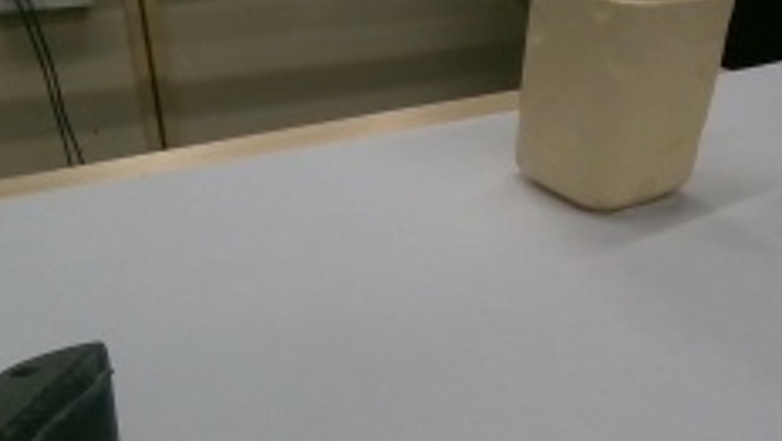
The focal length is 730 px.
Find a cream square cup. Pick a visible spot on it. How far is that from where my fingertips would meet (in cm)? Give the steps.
Where the fingertips would meet: pixel (444, 372), depth ≈ 11.4 cm
Cream square cup: pixel (621, 52), depth ≈ 34.5 cm
Forward = object depth − fingertip depth = 34.5 − 11.4 = 23.1 cm
Right of the fingertips ≈ 10.4 cm
Down from the fingertips ≈ -13.6 cm
Straight-line distance = √(forward² + right² + down²) = √(23.1² + 10.4² + (-13.6)²) = 28.8 cm
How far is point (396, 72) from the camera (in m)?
1.772
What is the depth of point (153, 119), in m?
1.503
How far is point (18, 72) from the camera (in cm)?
131.8
